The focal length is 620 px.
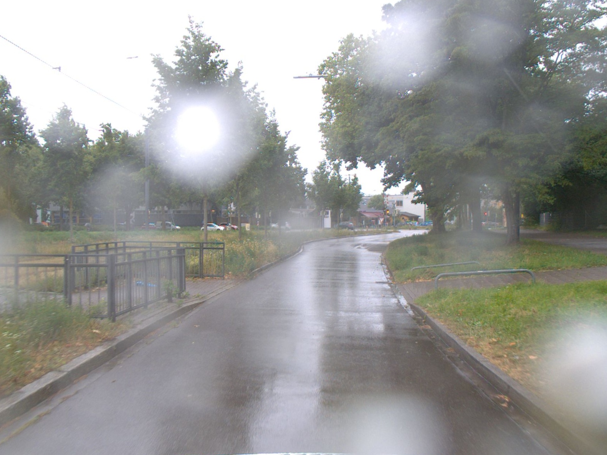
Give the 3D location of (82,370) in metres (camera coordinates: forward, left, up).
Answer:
(6.37, 2.29, -1.41)

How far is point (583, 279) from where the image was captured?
12912 millimetres

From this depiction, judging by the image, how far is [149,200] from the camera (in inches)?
3056

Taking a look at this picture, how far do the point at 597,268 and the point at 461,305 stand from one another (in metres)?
6.91

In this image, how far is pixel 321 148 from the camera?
4570 cm

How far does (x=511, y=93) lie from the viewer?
2401 centimetres

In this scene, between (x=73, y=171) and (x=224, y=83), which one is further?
(x=73, y=171)

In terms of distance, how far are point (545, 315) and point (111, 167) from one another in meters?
33.0

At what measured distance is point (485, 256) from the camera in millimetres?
20809

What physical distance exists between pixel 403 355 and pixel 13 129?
2358 cm

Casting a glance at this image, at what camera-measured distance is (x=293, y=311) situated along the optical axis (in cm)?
1093

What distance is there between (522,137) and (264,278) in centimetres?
1122

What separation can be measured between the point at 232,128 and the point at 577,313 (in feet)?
47.0

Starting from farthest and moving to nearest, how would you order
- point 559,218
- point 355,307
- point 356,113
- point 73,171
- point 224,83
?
point 559,218, point 356,113, point 73,171, point 224,83, point 355,307

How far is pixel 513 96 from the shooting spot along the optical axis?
2707cm

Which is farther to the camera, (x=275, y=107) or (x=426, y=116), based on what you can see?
(x=275, y=107)

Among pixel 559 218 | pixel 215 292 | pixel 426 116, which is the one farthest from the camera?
pixel 559 218

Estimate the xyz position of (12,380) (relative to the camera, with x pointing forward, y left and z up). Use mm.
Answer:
(5195, 2460, -1233)

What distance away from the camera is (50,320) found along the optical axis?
278 inches

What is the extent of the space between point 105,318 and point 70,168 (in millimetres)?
24717

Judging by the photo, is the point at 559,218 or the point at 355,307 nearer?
the point at 355,307

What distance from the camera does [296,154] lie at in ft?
112

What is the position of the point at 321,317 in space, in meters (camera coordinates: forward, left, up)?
(10.24, -0.29, -1.42)
